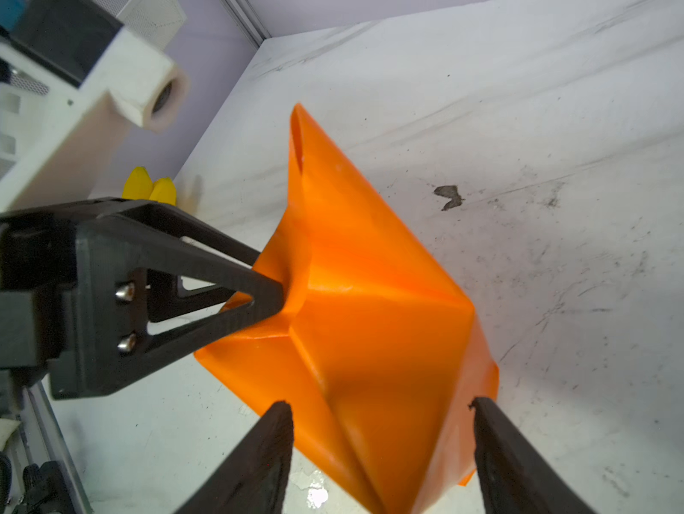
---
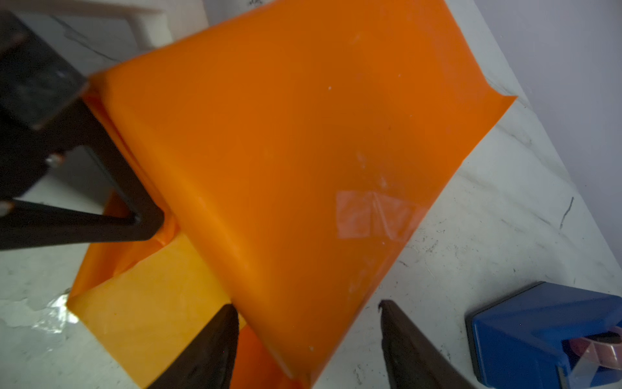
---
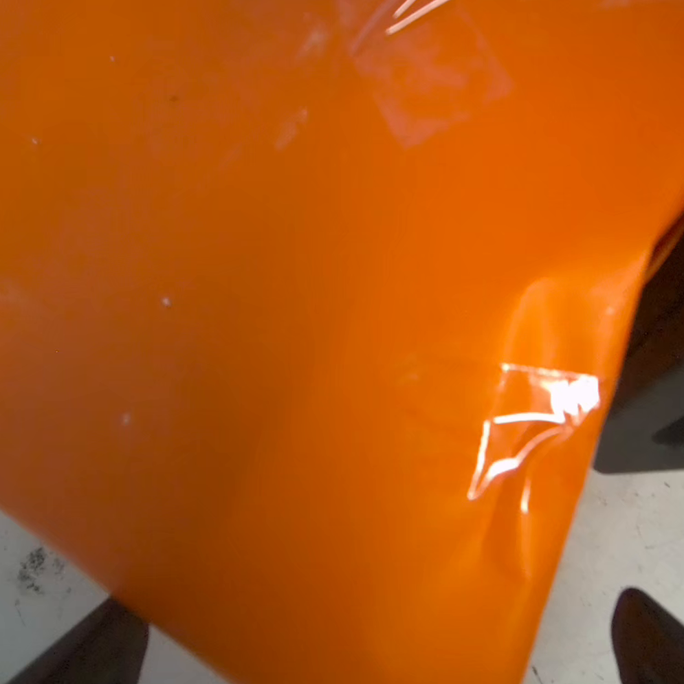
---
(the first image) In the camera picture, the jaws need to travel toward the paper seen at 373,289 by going up.
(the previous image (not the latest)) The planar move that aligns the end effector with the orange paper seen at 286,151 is 0.7 cm to the left and 6.0 cm up.
